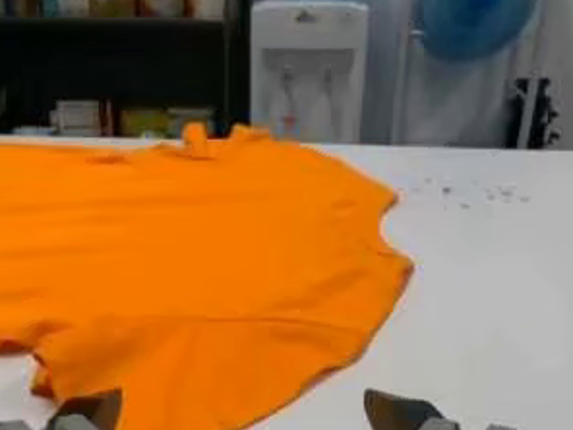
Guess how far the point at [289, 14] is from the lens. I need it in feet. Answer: 5.4 feet.
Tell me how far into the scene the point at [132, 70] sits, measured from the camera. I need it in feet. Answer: 6.9 feet.
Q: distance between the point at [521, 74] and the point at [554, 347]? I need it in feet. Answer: 5.8 feet.
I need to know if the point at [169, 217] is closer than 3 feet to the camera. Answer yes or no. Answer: Yes.
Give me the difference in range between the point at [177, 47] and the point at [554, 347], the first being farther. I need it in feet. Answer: 5.5 feet.
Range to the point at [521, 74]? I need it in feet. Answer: 6.6 feet.
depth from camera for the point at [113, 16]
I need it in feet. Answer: 6.4 feet.
